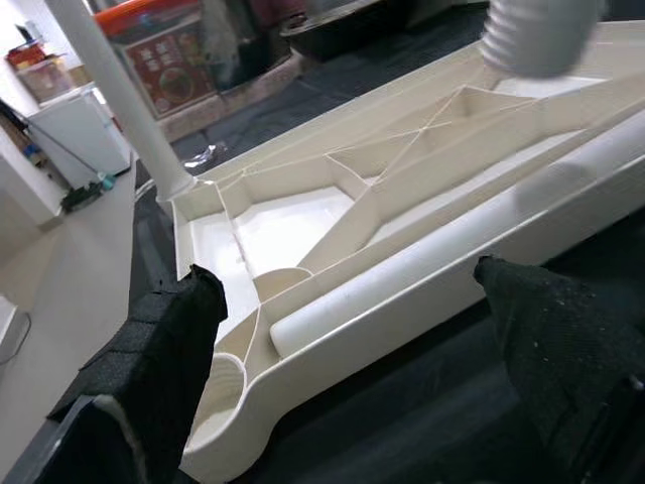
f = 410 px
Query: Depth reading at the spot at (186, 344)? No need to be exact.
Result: 3 inches.
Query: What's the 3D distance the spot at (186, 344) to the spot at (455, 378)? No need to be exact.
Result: 6 inches.
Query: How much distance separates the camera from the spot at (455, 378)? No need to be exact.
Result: 8 inches.
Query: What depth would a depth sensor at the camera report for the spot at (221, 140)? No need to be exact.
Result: 29 inches.
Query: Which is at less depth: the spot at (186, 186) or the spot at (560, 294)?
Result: The spot at (560, 294).
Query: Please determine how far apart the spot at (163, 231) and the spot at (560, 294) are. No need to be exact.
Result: 19 inches.
